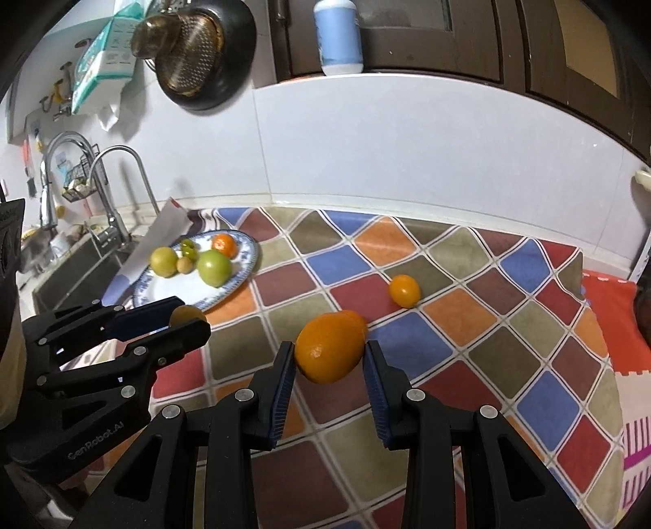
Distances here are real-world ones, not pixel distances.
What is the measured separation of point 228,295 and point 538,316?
1.295 feet

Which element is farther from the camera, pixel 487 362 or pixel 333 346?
pixel 487 362

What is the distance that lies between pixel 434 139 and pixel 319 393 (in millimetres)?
321

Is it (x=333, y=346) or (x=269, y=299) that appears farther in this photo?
(x=269, y=299)

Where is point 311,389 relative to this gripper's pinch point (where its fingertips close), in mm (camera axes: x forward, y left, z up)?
(75, 17, -59)

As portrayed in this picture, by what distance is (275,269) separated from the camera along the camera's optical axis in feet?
1.108

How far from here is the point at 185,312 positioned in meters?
0.136

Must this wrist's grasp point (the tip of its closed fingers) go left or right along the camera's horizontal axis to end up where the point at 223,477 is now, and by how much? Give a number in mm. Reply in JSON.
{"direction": "left", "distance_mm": 27}

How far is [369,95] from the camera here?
10.07 inches

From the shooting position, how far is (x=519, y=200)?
0.267 metres

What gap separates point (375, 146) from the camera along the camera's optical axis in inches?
11.90

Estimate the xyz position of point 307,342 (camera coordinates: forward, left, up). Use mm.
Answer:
(109, 9, -27)

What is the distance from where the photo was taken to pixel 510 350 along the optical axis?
0.204 m

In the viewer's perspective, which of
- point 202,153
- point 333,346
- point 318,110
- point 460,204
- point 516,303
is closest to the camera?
point 333,346

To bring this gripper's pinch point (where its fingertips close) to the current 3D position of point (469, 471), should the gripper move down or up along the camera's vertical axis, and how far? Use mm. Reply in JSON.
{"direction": "down", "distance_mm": 23}

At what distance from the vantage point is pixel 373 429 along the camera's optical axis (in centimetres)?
17.2

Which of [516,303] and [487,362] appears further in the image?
[516,303]

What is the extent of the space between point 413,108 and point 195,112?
36.7cm

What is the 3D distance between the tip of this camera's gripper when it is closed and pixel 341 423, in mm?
93

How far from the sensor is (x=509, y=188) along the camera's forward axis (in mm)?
264

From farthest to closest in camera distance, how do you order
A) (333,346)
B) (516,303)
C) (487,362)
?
1. (516,303)
2. (487,362)
3. (333,346)

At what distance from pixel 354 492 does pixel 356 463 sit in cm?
2.5

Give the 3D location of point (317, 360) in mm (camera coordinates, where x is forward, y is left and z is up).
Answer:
(103, 5, -34)

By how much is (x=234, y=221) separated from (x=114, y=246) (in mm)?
449

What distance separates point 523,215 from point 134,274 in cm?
66.1

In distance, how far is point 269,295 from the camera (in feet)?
0.981

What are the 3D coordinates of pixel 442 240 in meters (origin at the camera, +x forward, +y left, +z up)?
(0.315, -0.154, 0.054)
